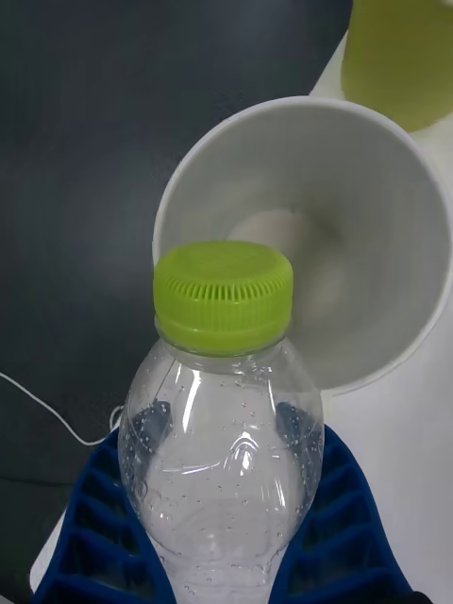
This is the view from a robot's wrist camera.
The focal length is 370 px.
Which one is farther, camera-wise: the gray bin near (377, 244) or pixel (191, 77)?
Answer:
pixel (191, 77)
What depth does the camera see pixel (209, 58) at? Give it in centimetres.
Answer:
111.4 cm
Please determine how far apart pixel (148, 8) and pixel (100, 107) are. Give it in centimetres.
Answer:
32.8 cm
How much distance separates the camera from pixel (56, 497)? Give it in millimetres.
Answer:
1305 mm
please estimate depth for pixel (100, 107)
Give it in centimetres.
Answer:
119.9 cm
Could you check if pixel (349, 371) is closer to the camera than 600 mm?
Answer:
yes
